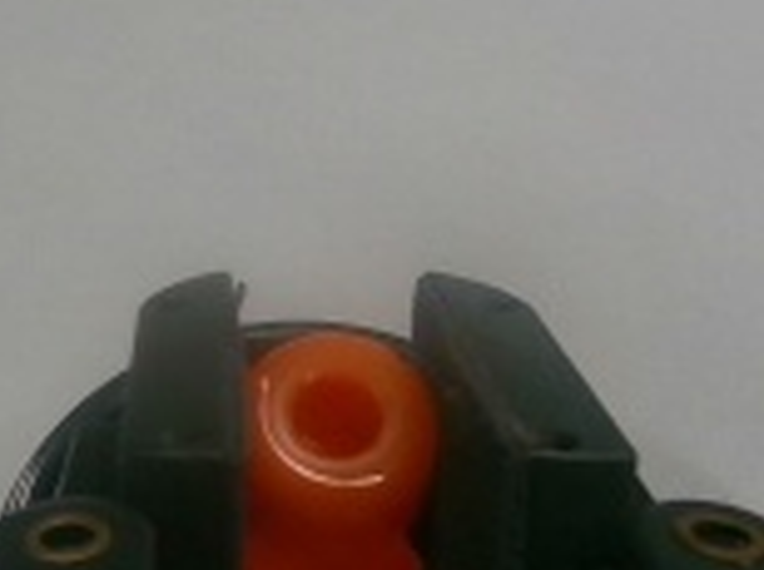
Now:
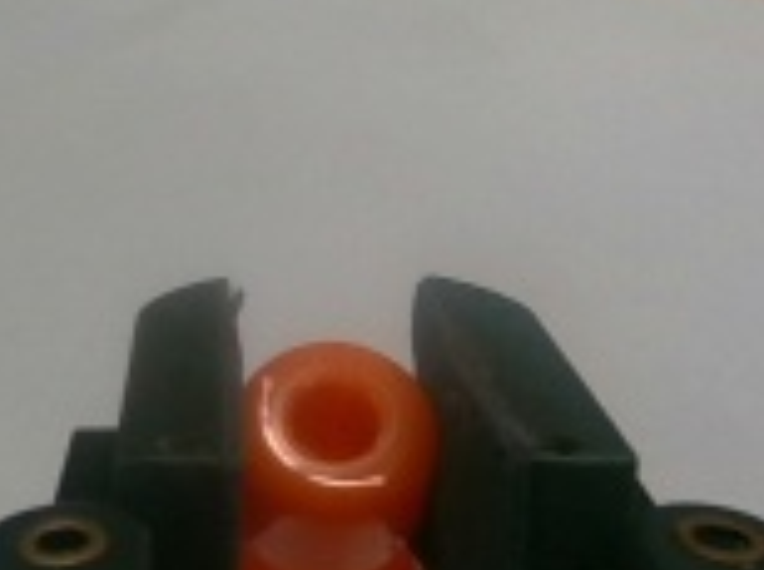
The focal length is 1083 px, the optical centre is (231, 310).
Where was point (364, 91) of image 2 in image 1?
out of view
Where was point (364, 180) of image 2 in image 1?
out of view
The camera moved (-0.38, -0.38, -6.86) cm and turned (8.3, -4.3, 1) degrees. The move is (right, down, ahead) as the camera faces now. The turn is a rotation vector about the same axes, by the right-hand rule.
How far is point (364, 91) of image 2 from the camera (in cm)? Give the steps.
Same point in image 1: out of view, so can't triangulate
Estimated depth ≈ 33.5 cm
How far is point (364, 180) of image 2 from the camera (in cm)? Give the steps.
Same point in image 1: out of view, so can't triangulate
Estimated depth ≈ 29.9 cm
